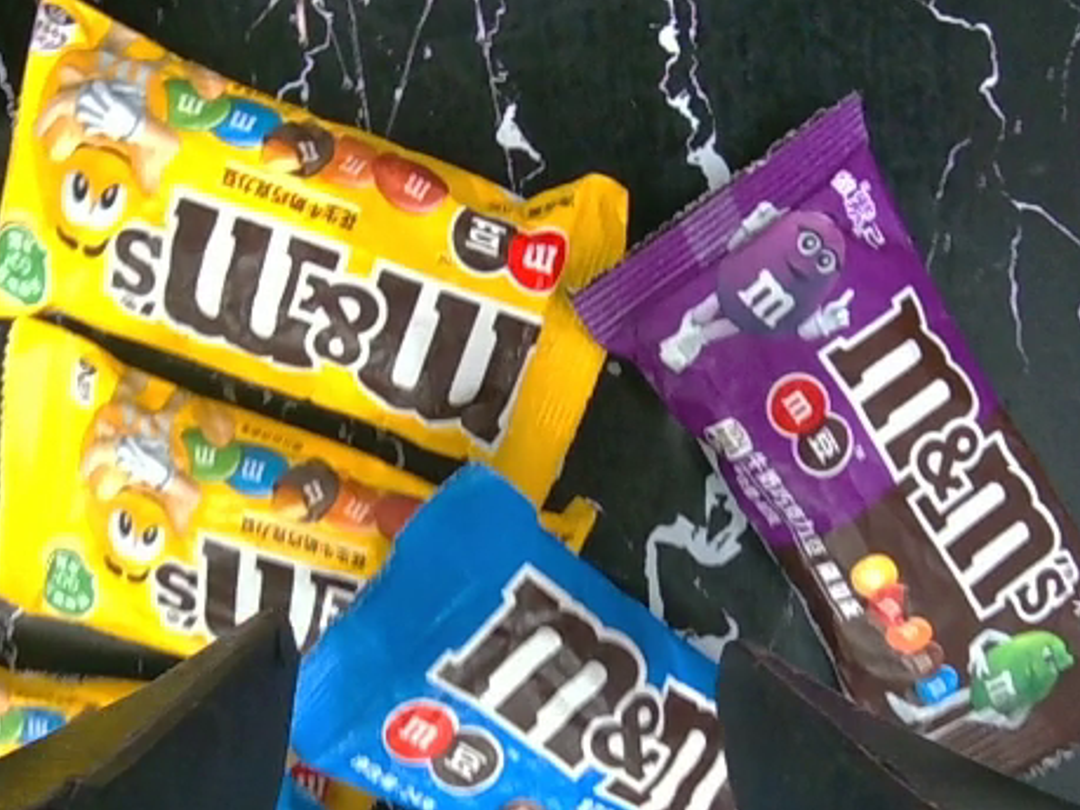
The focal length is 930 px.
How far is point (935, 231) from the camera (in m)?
0.184
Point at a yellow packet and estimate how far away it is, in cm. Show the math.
Location: (182, 213)
Opposite edges: (13, 148), (596, 344)
Span in pixels = sqrt((596 - 13)**2 + (344 - 148)**2) = 615 px
Real span ~ 11.8 cm
Distance from the camera = focal length * real span / span in pixels = 930 * 11.8 / 615 = 17.8 cm
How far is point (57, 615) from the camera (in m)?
0.204
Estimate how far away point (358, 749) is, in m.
0.168
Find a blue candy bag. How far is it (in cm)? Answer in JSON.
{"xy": [495, 691], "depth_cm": 16.5}
